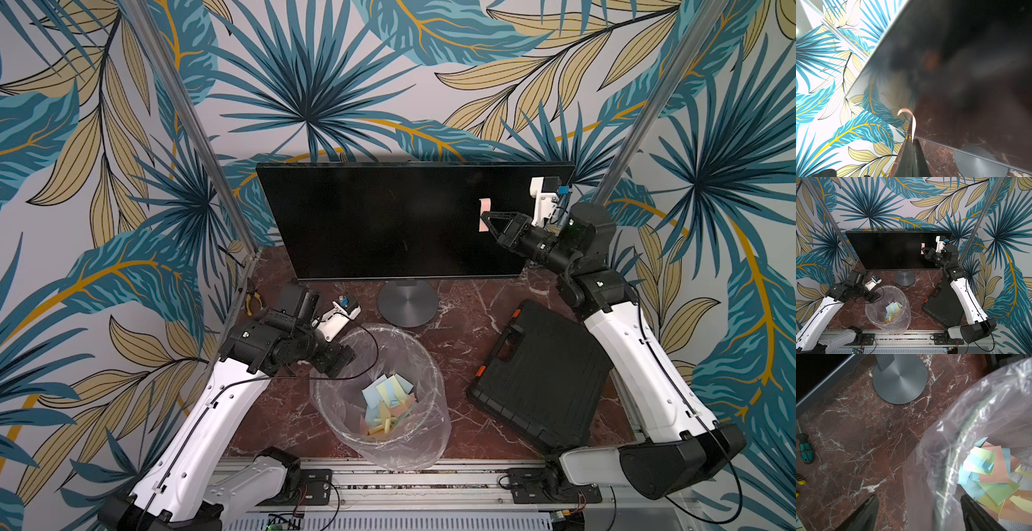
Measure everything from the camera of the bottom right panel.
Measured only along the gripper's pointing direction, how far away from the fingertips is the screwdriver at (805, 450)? 20.9cm
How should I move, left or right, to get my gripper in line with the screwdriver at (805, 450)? left
